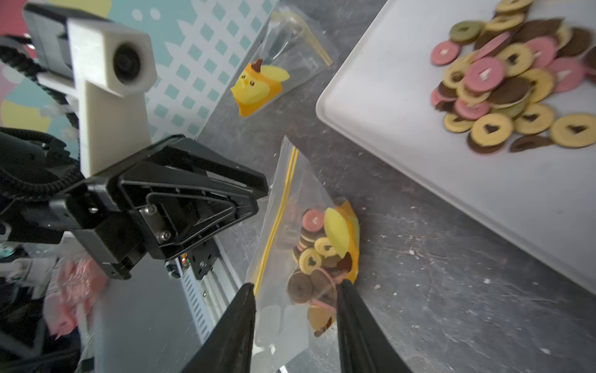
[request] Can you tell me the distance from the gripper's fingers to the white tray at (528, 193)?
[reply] 24.9 cm
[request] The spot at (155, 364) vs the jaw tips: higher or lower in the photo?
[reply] lower
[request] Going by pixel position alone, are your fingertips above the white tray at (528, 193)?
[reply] no
